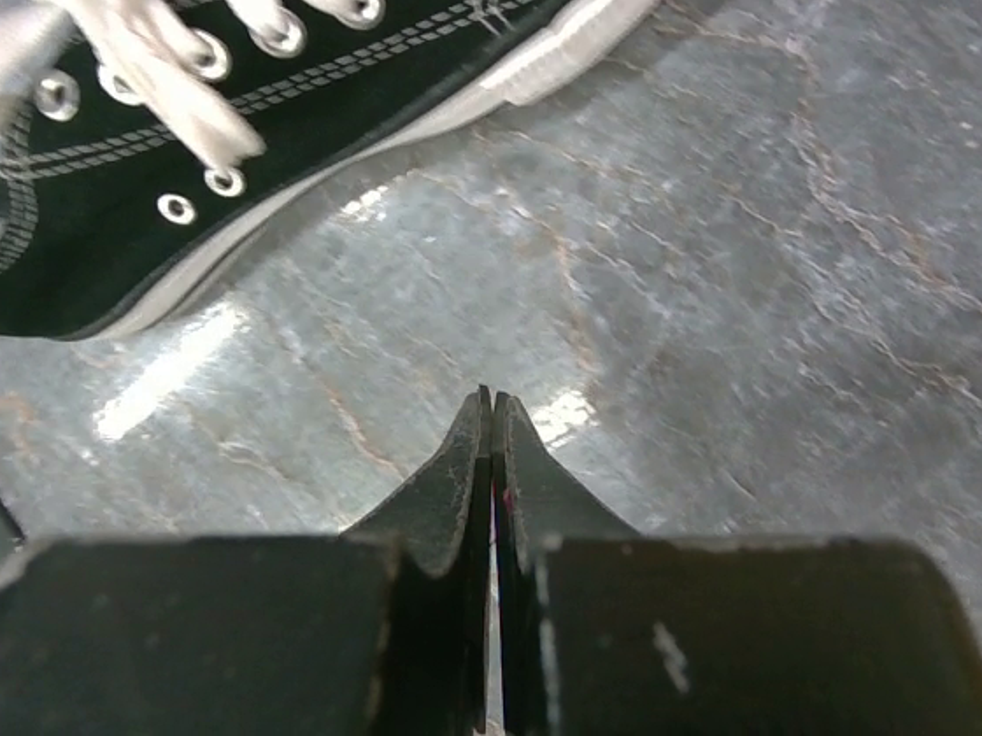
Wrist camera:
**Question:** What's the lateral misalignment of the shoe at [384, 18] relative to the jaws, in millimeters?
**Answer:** left 21 mm

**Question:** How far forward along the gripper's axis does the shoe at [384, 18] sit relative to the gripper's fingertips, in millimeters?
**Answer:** about 51 mm

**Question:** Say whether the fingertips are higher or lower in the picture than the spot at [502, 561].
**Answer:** higher

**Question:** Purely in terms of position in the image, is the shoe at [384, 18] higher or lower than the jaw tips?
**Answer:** higher

